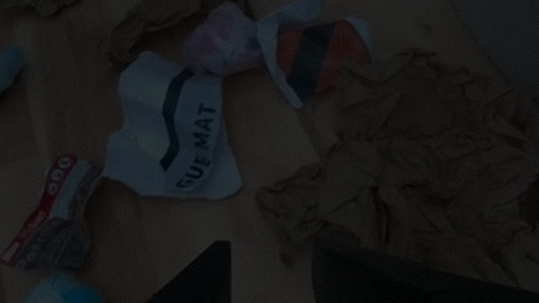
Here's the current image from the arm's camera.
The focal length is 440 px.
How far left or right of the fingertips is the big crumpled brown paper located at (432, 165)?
Estimate: 10.3 centimeters to the right.
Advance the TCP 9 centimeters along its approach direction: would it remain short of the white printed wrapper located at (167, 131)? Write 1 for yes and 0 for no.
1
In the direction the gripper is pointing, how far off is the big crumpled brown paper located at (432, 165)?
Close to 13.8 centimeters.
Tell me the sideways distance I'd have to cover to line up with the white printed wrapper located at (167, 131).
That's 5.1 centimeters to the left.
